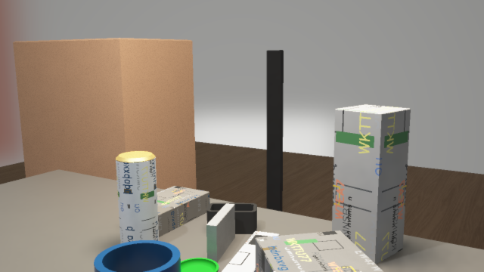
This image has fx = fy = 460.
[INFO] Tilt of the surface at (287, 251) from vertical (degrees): 90
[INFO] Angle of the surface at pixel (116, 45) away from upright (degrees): 0
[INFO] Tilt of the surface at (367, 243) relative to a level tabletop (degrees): 90
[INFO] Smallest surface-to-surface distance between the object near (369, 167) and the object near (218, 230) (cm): 14.1
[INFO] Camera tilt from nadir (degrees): 80
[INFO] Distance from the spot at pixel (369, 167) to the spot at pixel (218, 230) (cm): 20.9
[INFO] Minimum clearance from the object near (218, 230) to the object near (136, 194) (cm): 8.2
